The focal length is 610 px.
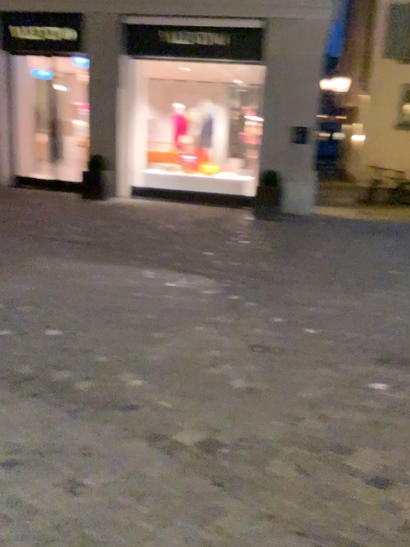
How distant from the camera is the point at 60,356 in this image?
3587 mm

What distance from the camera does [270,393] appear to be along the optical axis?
10.5 feet

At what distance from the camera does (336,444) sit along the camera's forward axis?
2.67 meters

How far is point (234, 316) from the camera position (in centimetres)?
443

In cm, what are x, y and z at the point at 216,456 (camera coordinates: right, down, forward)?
(5, 79, 258)

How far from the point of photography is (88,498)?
2.21m

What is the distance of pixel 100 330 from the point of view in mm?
4033

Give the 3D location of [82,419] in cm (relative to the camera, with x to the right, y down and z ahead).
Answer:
(-57, 69, 285)

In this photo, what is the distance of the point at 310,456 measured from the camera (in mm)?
2578

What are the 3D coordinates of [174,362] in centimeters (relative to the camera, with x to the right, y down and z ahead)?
(-18, 53, 357)

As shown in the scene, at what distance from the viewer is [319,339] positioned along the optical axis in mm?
4048

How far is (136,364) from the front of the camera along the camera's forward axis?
3.51 metres
